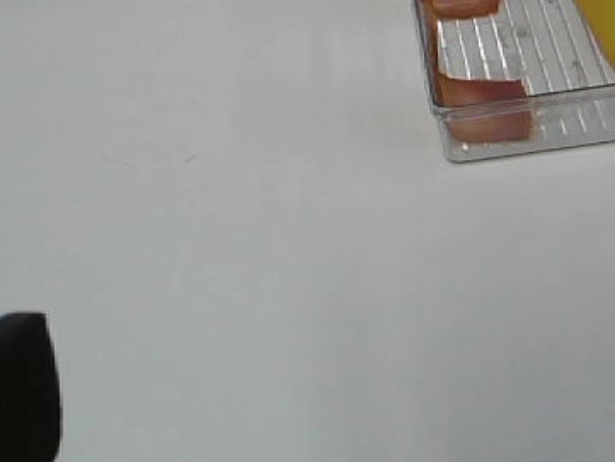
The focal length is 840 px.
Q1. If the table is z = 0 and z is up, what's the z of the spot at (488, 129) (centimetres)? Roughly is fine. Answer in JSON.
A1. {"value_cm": 2}

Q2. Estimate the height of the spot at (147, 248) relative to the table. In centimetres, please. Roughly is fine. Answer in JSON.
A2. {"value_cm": 0}

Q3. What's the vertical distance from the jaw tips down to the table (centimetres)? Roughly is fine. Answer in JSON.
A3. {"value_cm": 24}

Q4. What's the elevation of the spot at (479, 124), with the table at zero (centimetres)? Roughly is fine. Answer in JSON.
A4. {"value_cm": 2}

